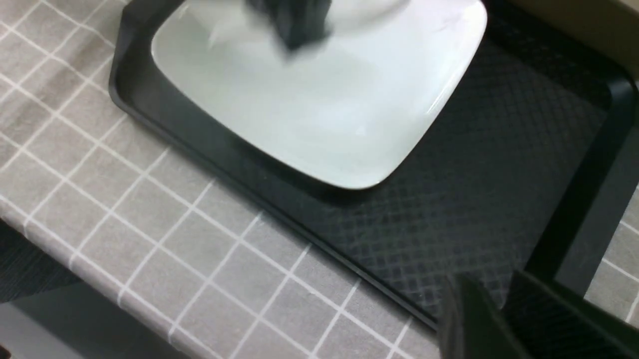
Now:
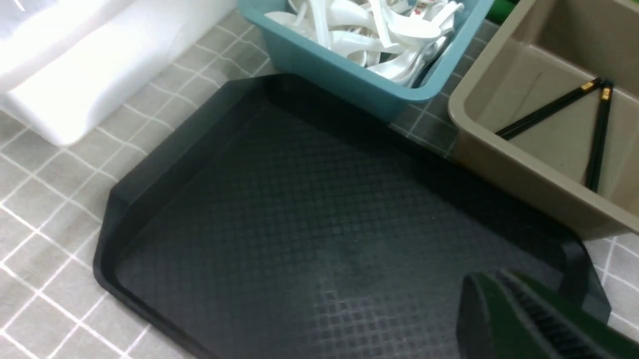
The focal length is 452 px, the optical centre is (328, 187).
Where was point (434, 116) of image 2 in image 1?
out of view
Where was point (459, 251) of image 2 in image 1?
[494, 88]
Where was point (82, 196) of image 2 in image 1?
[94, 21]
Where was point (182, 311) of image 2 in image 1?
[201, 136]
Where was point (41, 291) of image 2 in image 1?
[58, 113]
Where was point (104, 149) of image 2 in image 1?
out of view
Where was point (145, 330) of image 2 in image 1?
[164, 152]
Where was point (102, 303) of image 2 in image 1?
[120, 125]
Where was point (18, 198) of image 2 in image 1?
[30, 23]
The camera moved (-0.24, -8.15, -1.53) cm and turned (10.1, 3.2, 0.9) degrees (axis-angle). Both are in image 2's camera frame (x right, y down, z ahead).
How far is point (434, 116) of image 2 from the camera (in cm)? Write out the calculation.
Same point in image 1: out of view, so can't triangulate
Estimated depth: about 53.3 cm
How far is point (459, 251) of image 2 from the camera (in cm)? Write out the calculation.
Same point in image 1: (494, 88)
Lens distortion: small
Without the rotation = (494, 88) rotated by (-10.1, -3.2, -0.9) degrees = (462, 168)
Parallax in y = 168 - 251 = -83 px
Pixels from centre = 168 - 187 = -19 px
Depth = (focal length * move down - pixels from centre * move ahead) / parallax = (452 * (-8.15) - (-19) * (-1.53)) / (-83) = (-3683.8 - 29.07) / (-83) = -3712.87 / (-83) = 44.7 cm
